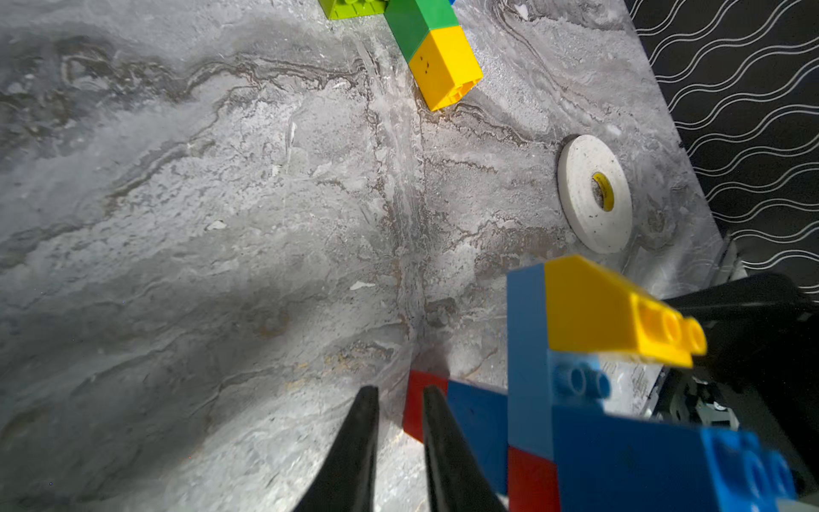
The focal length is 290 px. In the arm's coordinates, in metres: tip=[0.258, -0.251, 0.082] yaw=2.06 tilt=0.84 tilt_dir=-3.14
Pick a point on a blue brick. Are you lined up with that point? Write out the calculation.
Blue brick: pixel (553, 379)
Where the gripper would land, going straight down: (342, 372)
Gap right in the picture ≈ 0.040 m
Gap up in the picture ≈ 0.008 m (measured parallel to the ground, though from here the point appears below the landing spot)
Picture right, in the arm's axes = (cos(yaw), sin(yaw)) = (cos(2.06), sin(2.06)) = (-0.470, 0.883)
Picture up, in the arm's axes = (-sin(yaw), cos(yaw)) = (-0.883, -0.470)
Move = gap right × picture right + gap up × picture up = 0.040 × (-0.470, 0.883) + 0.008 × (-0.883, -0.470) = (-0.026, 0.032) m
Target = tip + move = (0.258, -0.251) + (-0.026, 0.032) = (0.232, -0.219) m
Length of the move = √((-0.026)² + 0.032²) = 0.041 m
Lined up (within 0.02 m)? 0.041 ≥ 0.02, so no
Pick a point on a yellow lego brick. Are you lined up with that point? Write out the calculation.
Yellow lego brick: pixel (604, 315)
Where the gripper would land, going straight down: (342, 372)
Gap right in the picture ≈ 0.045 m
Gap up in the picture ≈ 0.026 m
Picture right, in the arm's axes = (cos(yaw), sin(yaw)) = (cos(2.06), sin(2.06)) = (-0.470, 0.883)
Picture up, in the arm's axes = (-sin(yaw), cos(yaw)) = (-0.883, -0.470)
Move = gap right × picture right + gap up × picture up = 0.045 × (-0.470, 0.883) + 0.026 × (-0.883, -0.470) = (-0.044, 0.028) m
Target = tip + move = (0.258, -0.251) + (-0.044, 0.028) = (0.214, -0.223) m
Length of the move = √((-0.044)² + 0.028²) = 0.052 m
Lined up (within 0.02 m)? 0.052 ≥ 0.02, so no
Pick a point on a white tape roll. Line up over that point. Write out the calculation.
White tape roll: pixel (590, 164)
Where the gripper would land, going straight down: (342, 372)
Gap right in the picture ≈ 0.253 m
Gap up in the picture ≈ 0.173 m
Picture right, in the arm's axes = (cos(yaw), sin(yaw)) = (cos(2.06), sin(2.06)) = (-0.470, 0.883)
Picture up, in the arm's axes = (-sin(yaw), cos(yaw)) = (-0.883, -0.470)
Move = gap right × picture right + gap up × picture up = 0.253 × (-0.470, 0.883) + 0.173 × (-0.883, -0.470) = (-0.272, 0.142) m
Target = tip + move = (0.258, -0.251) + (-0.272, 0.142) = (-0.014, -0.109) m
Length of the move = √((-0.272)² + 0.142²) = 0.307 m
Lined up before the move (within 0.02 m)? 0.307 ≥ 0.02, so no
